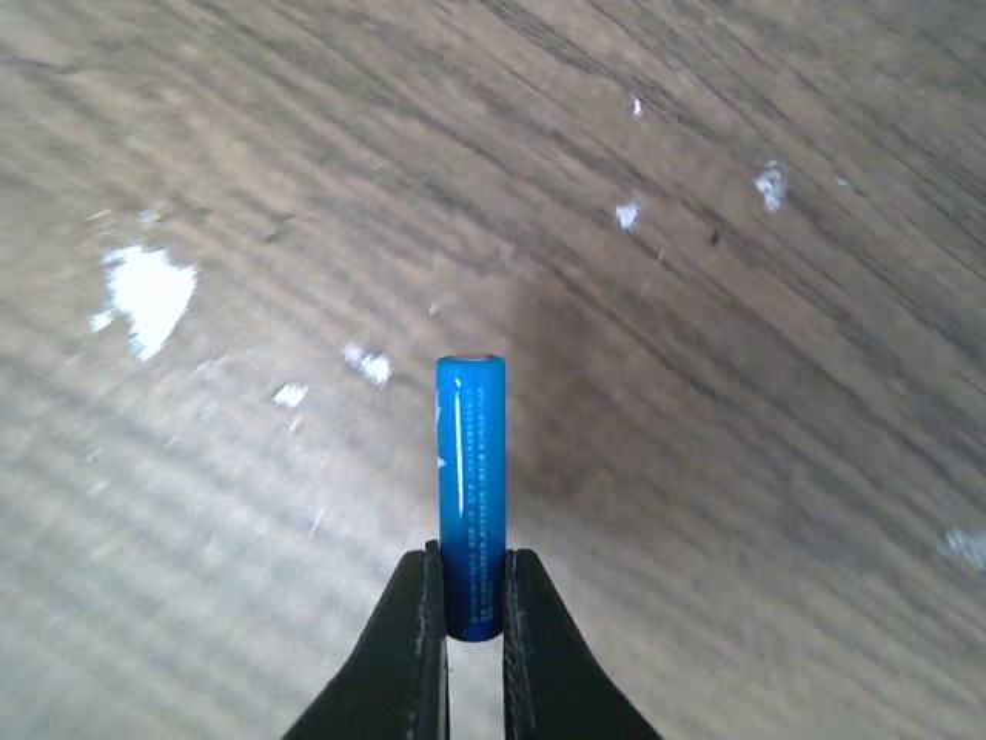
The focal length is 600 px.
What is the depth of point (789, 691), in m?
0.117
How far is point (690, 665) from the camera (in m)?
0.117
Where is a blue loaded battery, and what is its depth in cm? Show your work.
Pixel: (470, 384)
Edges: (471, 356), (471, 640)
Span in pixels = 640 - 356 = 284 px
True span: about 4.3 cm
Depth = focal length * true span / span in pixels = 600 * 4.3 / 284 = 9.1 cm
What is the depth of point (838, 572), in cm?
11.1
